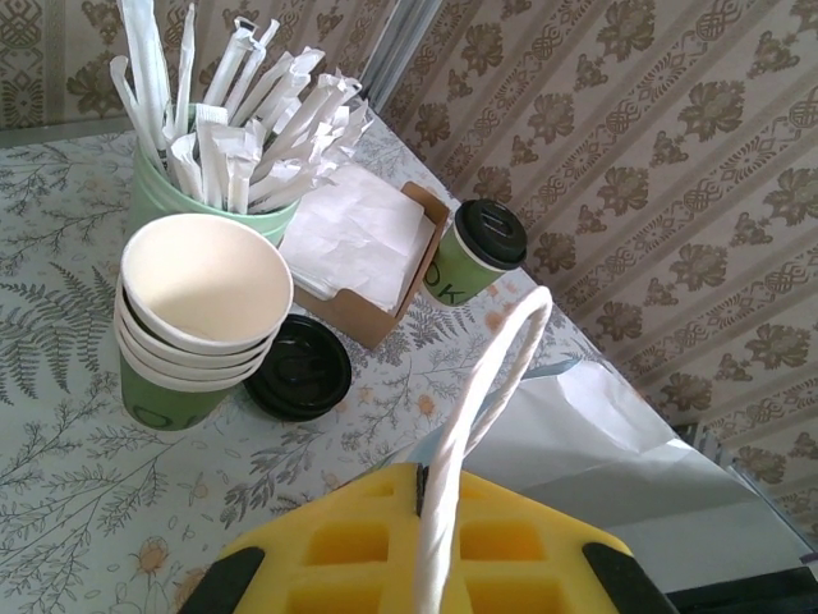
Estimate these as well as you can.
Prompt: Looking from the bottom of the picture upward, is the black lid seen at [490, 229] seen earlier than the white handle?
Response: no

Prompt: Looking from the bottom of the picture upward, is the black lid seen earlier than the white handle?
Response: no

